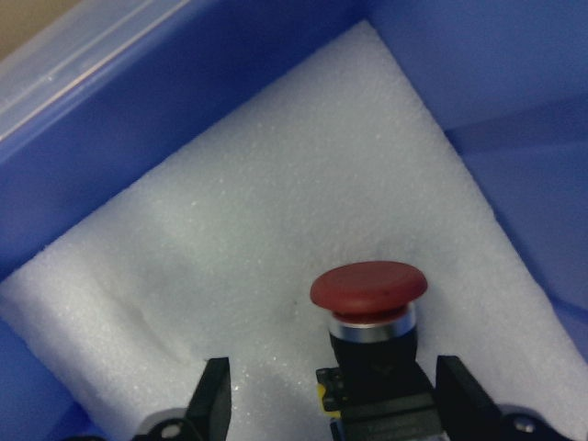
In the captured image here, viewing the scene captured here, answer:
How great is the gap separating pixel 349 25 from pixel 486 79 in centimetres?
5.7

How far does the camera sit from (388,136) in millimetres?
156

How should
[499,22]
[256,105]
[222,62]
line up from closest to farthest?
[499,22] → [222,62] → [256,105]

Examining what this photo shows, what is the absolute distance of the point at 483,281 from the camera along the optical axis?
16.3 cm

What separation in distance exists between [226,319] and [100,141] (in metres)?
0.075

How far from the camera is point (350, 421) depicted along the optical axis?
13.3 cm

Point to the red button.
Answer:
(369,292)

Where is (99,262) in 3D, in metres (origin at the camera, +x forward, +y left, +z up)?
(0.153, 0.071, -0.015)

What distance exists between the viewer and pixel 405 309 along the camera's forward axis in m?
0.133

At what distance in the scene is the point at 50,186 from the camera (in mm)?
131

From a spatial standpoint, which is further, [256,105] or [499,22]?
[256,105]

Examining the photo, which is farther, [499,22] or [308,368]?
[308,368]

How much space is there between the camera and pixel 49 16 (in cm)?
16.3

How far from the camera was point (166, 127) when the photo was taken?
140mm

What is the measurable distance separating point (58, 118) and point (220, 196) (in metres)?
0.058

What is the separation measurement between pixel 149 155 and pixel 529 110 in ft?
0.385

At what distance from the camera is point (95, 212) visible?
153mm

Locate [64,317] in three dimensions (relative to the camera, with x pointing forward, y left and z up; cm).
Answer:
(15.3, 8.4, -3.5)
